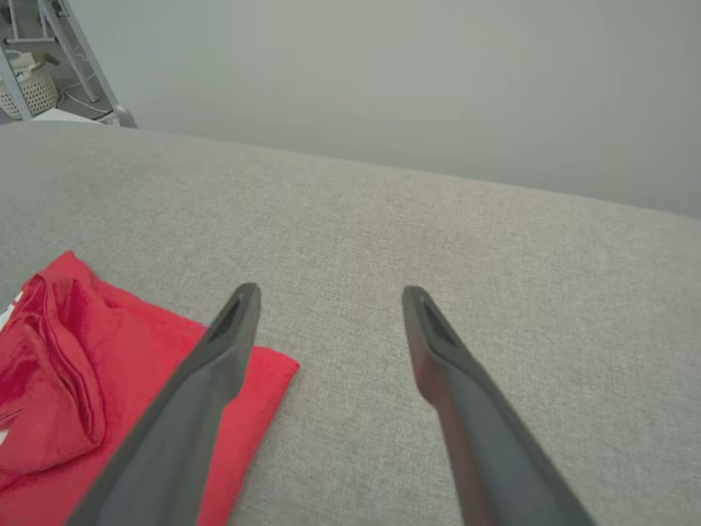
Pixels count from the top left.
Input: What is the depth value of the garment at x=70, y=394 in metres? Answer in a sentence.
Output: Its depth is about 0.198 m.
Input: At what distance from the camera does the spot at x=243, y=42 appear in metres? Tell me briefly.
Output: About 0.551 m.
Input: Which one is farther, camera-wise: the spot at x=51, y=473 or the spot at x=273, y=85? Tell me briefly.
Output: Farther: the spot at x=273, y=85
Input: Next, the distance between the spot at x=690, y=427 and the garment at x=70, y=394. [metres] Answer in a sentence.
Output: My estimate is 0.381 m.
Input: camera to the spot at x=450, y=341 distance pls
[metres] Tell me briefly.
Output: About 0.088 m from the camera.
Input: Can you tell me which is farther away, the spot at x=290, y=245 or the spot at x=296, y=82? Answer in a sentence.
Output: The spot at x=296, y=82 is the farther one.
Input: How far away does the spot at x=690, y=427 sit from the point where this was shot in metres? Answer in a sentence.
Output: It's 0.234 m away.
Input: I'd like to know the distance between the spot at x=290, y=245 and the spot at x=296, y=82. [metres] Answer in a sentence.
Output: I'd say 0.379 m.
